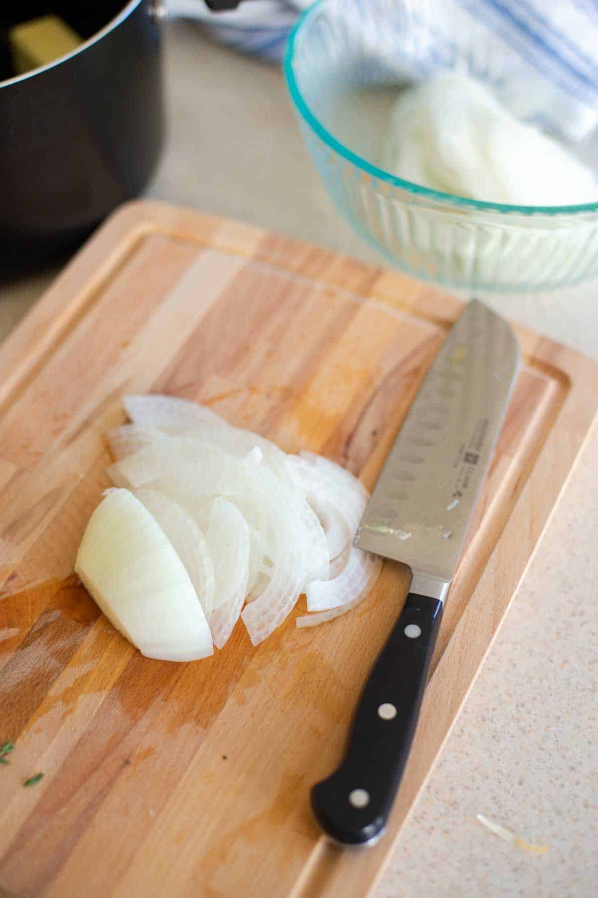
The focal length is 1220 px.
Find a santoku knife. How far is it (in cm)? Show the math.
Location: (432, 556)
Edge pixels: (347, 843), (482, 305)
Size in the image = sqrt((482 - 347)^2 + (843 - 305)^2) = 555 px
Physical size: about 23.3 cm
Depth = focal length * physical size / size in the image = 1220 * 23.3 / 555 = 51.2 cm
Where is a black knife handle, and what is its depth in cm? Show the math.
Location: (381, 731)
Edge pixels: (342, 842), (428, 598)
Size in the image = sqrt((428 - 342)^2 + (842 - 598)^2) = 259 px
Physical size: about 9.6 cm
Depth = focal length * physical size / size in the image = 1220 * 9.6 / 259 = 45.2 cm
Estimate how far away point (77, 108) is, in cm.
54.8
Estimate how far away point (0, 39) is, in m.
0.641
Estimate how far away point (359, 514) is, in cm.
52.2
